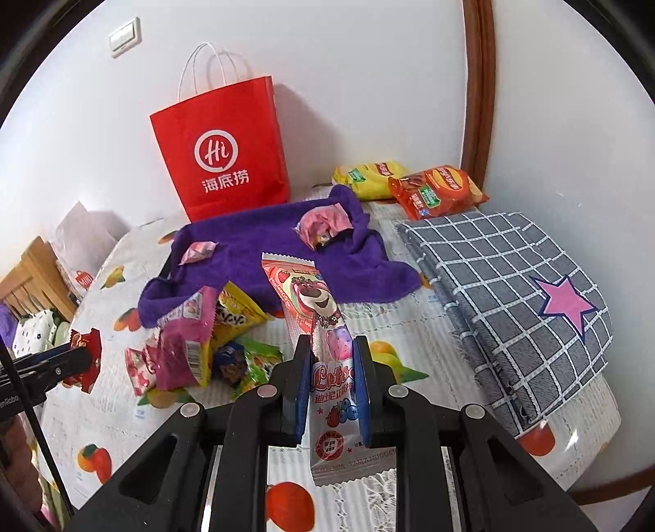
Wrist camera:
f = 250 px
The spot at (492, 126) from the folded grey checked cloth seen at (512, 286), distance?
[A] 0.986 m [B] 0.454 m
Answer:
B
How far is the spot at (208, 235) away from the long pink Lotso bear packet seen at (315, 303)?
[A] 0.389 m [B] 0.580 m
Answer:
A
Find the depth of the spot at (492, 126).
[A] 0.216 m [B] 0.444 m
Answer:
B
What is the distance between the spot at (203, 141) and the spot at (320, 105), measured point to point?
[A] 0.083 m [B] 0.256 m [C] 0.449 m [D] 0.146 m
Answer:
B
